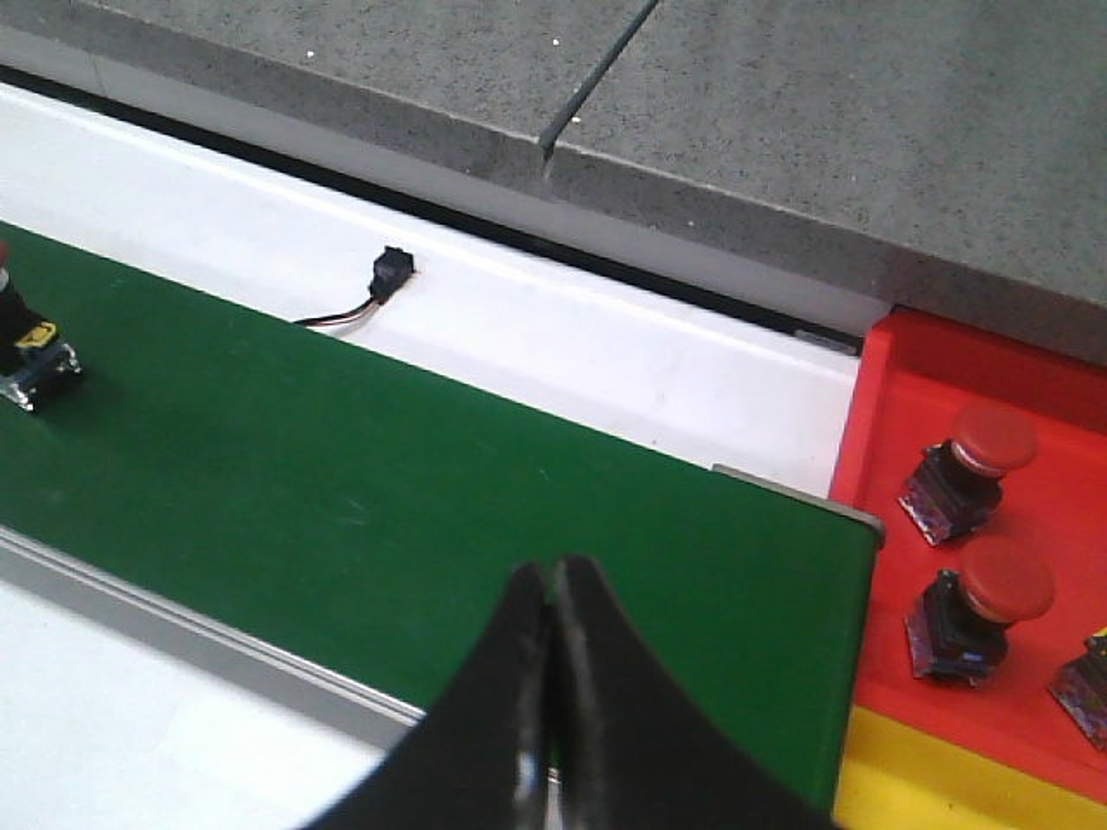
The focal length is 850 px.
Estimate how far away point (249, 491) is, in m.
0.367
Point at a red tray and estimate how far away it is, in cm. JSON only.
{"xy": [924, 363], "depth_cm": 50.8}
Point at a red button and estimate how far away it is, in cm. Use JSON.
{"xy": [1005, 578], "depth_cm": 34.7}
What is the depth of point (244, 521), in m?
0.357
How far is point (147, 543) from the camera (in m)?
0.349
